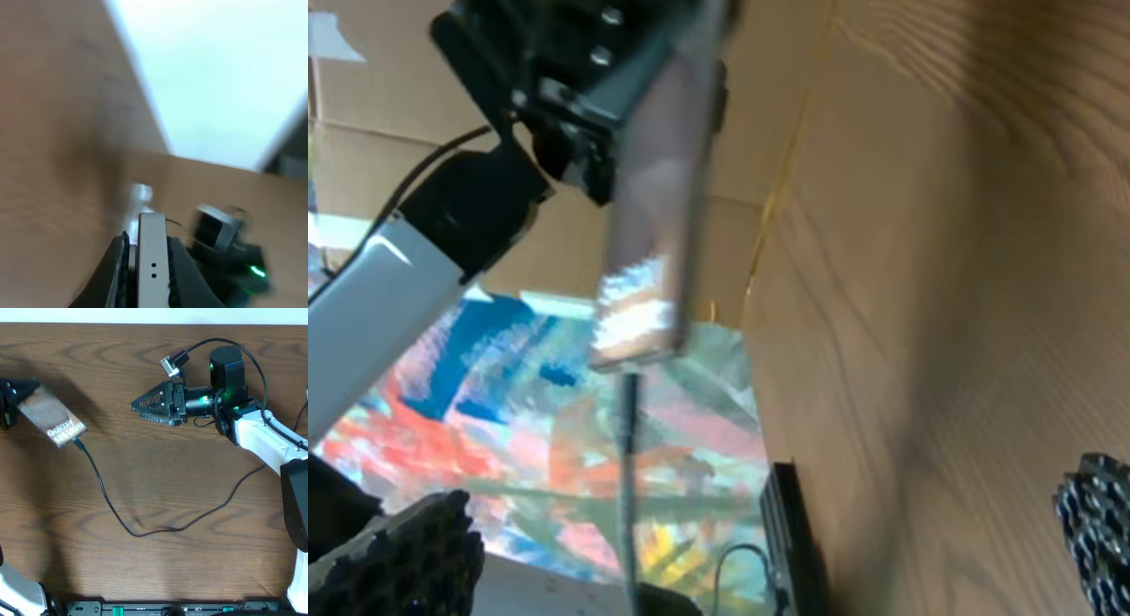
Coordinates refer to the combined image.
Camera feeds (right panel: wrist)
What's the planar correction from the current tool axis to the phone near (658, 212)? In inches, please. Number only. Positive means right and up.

(-1.2, 0.4)

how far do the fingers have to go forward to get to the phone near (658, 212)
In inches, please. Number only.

5.4

